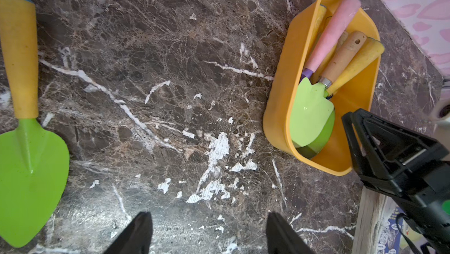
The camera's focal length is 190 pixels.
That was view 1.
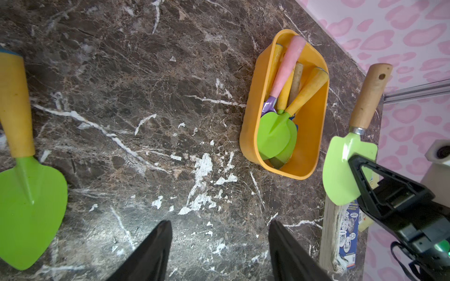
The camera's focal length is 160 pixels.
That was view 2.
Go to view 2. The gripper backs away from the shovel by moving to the left.
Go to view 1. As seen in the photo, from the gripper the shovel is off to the left.
